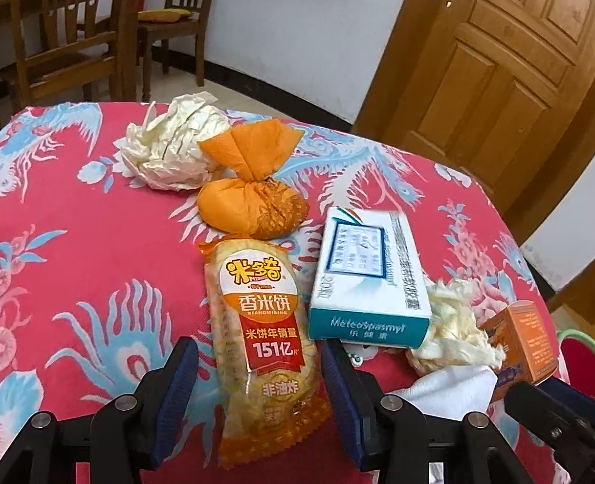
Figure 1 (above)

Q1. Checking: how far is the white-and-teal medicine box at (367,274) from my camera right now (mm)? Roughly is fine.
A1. 128 millimetres

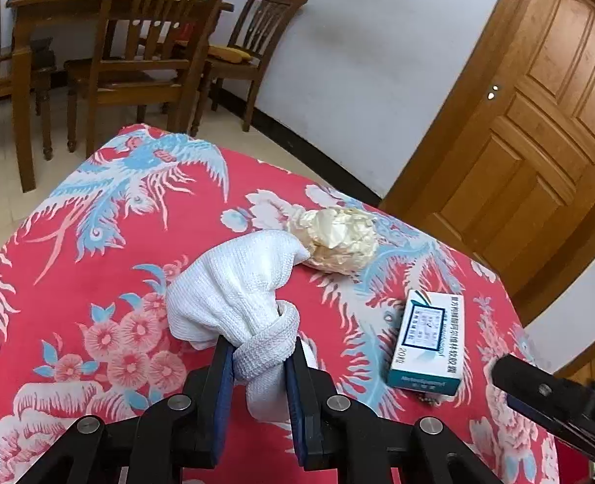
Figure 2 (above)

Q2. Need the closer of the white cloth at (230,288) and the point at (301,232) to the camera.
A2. the white cloth at (230,288)

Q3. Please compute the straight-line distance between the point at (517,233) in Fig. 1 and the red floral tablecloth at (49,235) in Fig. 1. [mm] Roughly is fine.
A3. 1550 millimetres

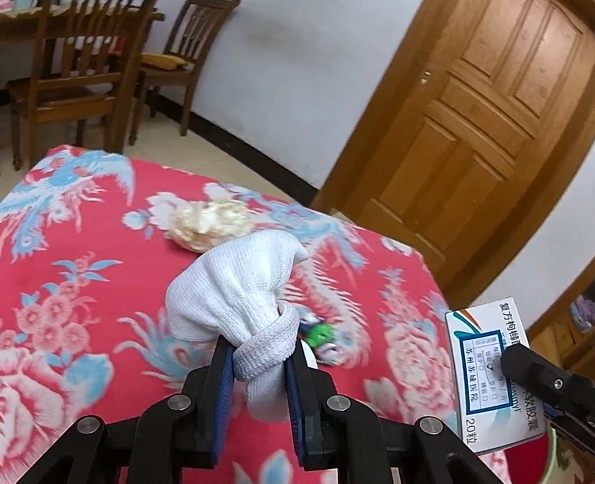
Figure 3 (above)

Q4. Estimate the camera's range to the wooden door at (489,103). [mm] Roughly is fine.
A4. 1173 millimetres

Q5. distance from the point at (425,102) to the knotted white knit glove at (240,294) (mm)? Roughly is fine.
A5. 1595 millimetres

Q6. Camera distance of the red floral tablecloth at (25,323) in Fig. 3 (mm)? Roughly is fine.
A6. 134 millimetres

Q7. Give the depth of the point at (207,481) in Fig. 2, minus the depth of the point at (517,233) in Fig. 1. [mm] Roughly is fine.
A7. -1041 millimetres

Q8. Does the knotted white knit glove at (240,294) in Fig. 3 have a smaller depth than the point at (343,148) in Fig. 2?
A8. yes

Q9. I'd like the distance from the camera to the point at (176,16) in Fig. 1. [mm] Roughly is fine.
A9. 1135 millimetres

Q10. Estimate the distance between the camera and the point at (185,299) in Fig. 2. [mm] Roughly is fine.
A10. 108 millimetres

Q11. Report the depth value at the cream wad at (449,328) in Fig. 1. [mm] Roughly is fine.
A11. 125 millimetres

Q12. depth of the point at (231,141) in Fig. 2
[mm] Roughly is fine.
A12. 1612 millimetres

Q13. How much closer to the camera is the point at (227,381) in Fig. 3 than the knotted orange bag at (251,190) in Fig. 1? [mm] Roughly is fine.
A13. 73 millimetres

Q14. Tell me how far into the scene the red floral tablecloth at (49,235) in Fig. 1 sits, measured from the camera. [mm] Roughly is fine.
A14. 132 millimetres

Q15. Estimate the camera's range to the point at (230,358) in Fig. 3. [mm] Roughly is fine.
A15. 98 millimetres

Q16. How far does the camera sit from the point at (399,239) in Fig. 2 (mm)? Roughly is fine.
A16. 334 millimetres

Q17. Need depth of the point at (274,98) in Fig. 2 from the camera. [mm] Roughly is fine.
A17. 1691 millimetres

